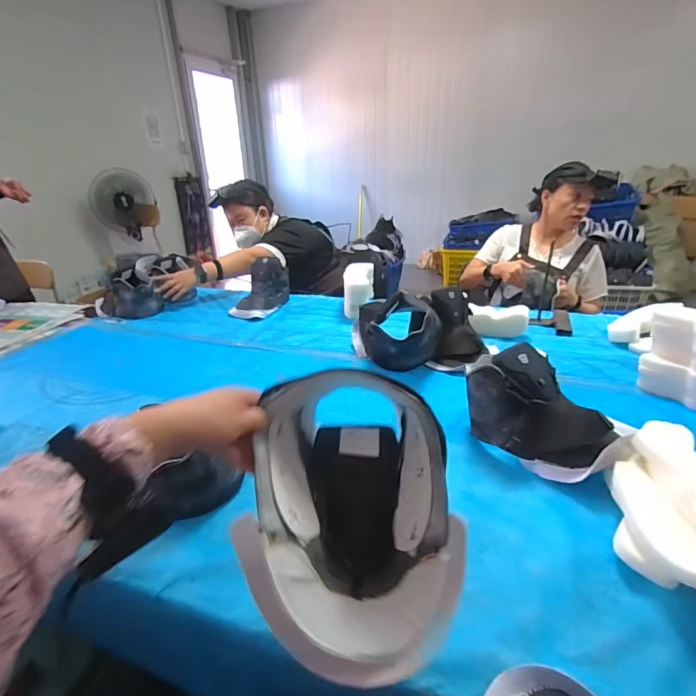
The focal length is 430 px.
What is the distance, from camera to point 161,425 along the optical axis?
0.316 meters

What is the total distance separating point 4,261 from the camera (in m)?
2.041

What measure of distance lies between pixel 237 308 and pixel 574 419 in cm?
111.1

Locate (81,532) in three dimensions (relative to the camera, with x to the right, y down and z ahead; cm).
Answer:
(-17.5, 12.2, 26.9)

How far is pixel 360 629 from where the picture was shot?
13.88 inches

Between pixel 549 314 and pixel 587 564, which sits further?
pixel 549 314

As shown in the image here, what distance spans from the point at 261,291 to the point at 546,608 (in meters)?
1.211

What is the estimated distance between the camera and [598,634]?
45.8cm

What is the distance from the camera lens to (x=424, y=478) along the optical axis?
41.3cm

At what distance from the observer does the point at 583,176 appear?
1566 millimetres

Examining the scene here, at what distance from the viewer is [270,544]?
36.1 centimetres

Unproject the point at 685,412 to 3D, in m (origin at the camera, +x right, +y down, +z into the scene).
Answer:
(0.659, 0.128, 0.859)

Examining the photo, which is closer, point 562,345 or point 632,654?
point 632,654

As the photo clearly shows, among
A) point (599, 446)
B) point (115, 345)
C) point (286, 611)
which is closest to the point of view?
point (286, 611)

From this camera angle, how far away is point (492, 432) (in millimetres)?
740

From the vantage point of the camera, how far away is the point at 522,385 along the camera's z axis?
27.76 inches

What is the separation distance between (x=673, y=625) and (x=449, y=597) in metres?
0.317

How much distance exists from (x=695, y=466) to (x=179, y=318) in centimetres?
138.7

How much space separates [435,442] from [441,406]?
48.7 centimetres

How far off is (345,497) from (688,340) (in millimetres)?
813

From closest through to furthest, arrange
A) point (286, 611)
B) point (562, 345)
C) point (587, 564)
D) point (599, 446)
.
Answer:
1. point (286, 611)
2. point (587, 564)
3. point (599, 446)
4. point (562, 345)

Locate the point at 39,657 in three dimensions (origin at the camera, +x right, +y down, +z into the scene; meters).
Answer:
(-0.532, 0.534, 0.692)

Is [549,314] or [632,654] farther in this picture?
[549,314]
